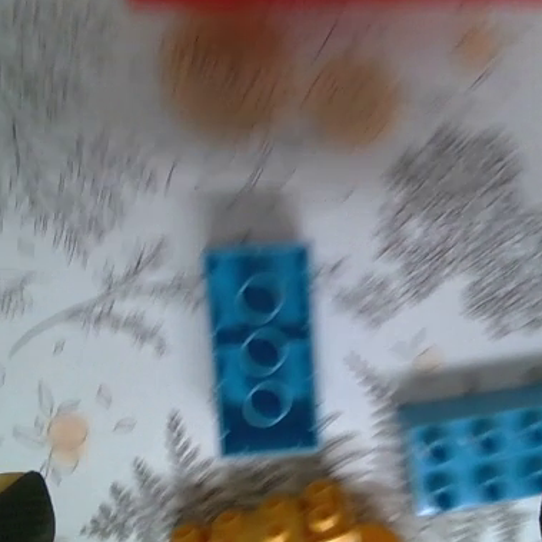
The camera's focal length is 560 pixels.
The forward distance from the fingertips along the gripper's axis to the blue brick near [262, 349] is 7.2 centimetres.
